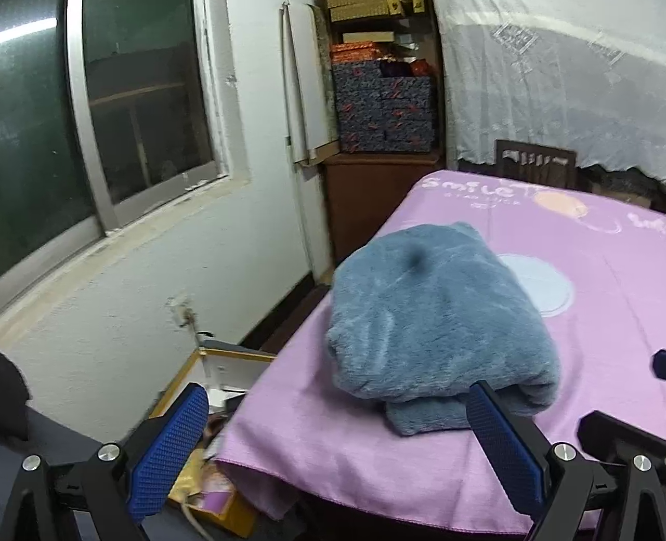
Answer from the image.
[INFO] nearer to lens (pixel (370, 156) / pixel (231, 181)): pixel (231, 181)
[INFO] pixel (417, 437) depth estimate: 8.7 inches
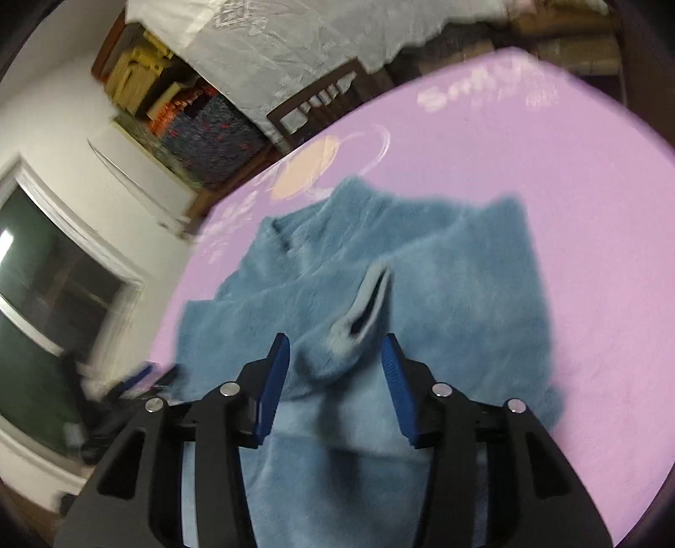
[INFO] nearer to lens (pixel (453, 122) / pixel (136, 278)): pixel (453, 122)
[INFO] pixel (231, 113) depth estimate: 40.9 inches
